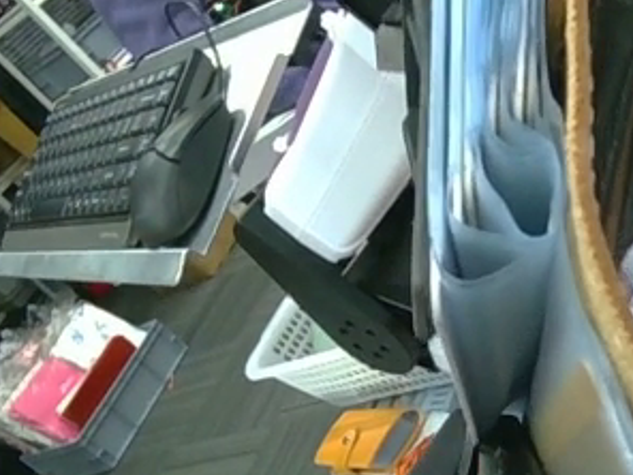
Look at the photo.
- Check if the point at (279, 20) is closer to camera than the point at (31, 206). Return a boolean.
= True
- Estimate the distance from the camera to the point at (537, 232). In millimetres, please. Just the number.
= 118
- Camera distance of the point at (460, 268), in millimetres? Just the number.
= 118
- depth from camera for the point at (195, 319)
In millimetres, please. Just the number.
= 4111
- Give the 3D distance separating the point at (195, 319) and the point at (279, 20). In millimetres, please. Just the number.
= 3557
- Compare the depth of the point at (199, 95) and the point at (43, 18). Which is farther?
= point at (43, 18)
